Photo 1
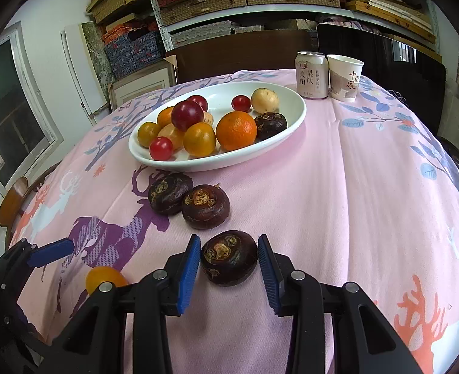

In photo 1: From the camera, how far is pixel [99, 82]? 1.056 m
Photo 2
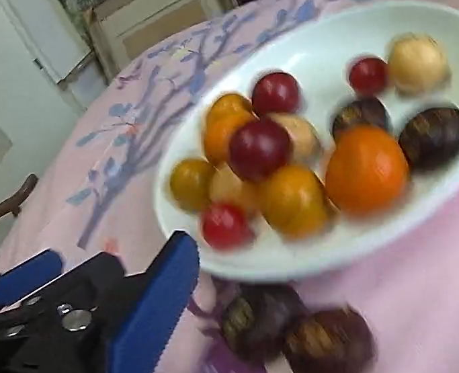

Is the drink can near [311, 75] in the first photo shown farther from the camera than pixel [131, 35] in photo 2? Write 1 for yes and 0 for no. 0
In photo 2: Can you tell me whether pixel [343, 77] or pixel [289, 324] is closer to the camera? pixel [289, 324]
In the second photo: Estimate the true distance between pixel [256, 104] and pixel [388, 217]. 0.147 m
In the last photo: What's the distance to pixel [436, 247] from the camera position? 0.188 m
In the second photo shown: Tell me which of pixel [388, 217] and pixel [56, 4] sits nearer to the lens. pixel [388, 217]
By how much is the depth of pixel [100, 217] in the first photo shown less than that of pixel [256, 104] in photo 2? 0.121 m
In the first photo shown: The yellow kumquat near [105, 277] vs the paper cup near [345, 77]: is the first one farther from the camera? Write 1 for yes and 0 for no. 0
